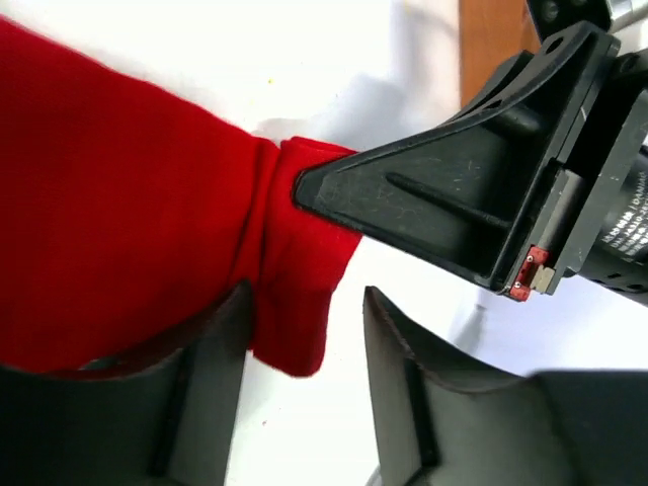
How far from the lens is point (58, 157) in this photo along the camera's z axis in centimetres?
9.0

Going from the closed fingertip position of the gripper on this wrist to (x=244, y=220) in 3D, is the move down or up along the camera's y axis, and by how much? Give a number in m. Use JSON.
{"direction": "up", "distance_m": 0.027}

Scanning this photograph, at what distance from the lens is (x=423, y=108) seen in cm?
30.1

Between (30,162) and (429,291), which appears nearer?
(30,162)

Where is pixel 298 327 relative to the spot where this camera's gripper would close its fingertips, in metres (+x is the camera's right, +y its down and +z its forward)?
(-0.003, 0.014, 0.003)

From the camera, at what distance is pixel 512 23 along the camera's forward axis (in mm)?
313

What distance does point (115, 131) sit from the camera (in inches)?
3.93

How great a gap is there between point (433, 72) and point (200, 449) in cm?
30.4

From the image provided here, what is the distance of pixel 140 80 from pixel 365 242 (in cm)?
17.3

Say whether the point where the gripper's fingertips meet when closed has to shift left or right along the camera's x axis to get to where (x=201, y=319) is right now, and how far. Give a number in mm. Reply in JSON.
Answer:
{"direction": "left", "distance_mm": 26}

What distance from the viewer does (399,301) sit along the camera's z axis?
0.334 m

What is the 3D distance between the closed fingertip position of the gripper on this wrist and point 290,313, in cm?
1.1

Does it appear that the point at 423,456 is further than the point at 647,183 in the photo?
No

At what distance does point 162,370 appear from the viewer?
2.74 inches

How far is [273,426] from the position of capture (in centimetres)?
19.9

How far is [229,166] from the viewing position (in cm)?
13.4

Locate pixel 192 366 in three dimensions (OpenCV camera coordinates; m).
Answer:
(-0.027, 0.025, 0.083)

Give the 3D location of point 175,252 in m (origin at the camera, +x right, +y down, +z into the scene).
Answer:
(-0.045, 0.002, 0.122)

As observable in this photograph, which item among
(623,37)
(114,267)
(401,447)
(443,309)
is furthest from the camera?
(443,309)

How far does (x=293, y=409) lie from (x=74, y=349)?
13.4 cm

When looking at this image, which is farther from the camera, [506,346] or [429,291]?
[506,346]

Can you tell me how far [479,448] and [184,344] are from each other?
6.3cm

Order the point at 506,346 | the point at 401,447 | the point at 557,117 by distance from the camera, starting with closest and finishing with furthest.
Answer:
1. the point at 401,447
2. the point at 557,117
3. the point at 506,346

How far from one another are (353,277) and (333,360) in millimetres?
53

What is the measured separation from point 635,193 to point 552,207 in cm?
4.0

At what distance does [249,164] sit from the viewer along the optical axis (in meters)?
0.141

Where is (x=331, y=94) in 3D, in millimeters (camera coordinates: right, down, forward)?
(4, -73, 190)
